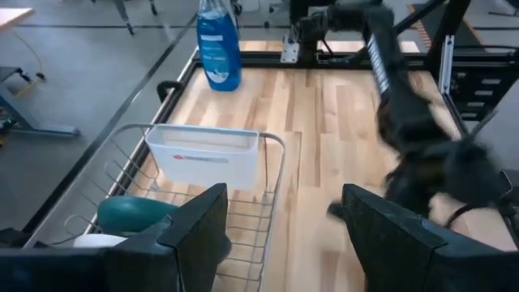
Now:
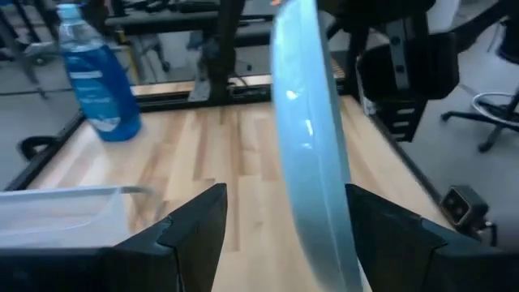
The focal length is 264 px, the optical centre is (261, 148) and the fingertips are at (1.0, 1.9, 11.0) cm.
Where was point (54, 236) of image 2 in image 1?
[219, 156]
